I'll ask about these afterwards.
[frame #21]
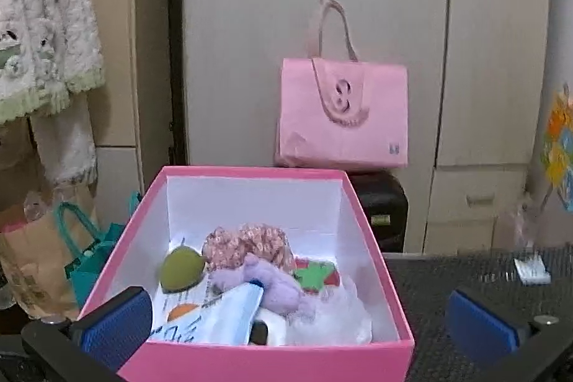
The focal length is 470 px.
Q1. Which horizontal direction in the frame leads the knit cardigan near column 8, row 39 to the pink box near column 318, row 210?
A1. right

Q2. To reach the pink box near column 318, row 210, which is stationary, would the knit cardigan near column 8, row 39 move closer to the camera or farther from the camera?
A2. closer

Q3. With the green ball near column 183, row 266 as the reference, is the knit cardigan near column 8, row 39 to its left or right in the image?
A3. left

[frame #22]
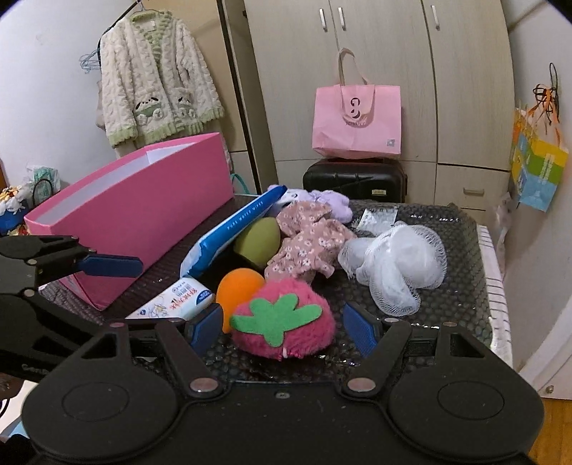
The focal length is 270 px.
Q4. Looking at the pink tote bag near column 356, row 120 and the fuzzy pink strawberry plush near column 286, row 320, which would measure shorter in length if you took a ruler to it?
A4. the fuzzy pink strawberry plush

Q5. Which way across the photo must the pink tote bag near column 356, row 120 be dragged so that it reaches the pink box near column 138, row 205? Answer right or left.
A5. left

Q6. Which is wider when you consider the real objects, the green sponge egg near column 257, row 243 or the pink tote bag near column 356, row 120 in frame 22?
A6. the pink tote bag

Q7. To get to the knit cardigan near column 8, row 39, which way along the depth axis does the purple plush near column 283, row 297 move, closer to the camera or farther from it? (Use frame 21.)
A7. farther

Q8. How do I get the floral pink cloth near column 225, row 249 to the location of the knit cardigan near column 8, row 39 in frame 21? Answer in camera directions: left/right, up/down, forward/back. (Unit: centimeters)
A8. 54.2 cm to the left, then 37.2 cm up, then 36.8 cm forward

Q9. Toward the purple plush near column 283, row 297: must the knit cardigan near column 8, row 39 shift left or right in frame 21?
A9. right

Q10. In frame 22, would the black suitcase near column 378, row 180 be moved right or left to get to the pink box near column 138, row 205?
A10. left

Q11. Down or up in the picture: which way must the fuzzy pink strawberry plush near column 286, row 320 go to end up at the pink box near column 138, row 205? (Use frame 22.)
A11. up

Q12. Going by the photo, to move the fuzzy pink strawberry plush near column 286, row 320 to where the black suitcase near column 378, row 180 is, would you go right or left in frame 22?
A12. right

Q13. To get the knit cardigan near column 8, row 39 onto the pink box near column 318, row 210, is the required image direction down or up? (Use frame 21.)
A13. down

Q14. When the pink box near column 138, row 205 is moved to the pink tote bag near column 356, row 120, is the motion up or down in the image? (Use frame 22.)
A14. up

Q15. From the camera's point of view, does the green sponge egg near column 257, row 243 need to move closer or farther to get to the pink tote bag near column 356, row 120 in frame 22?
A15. farther

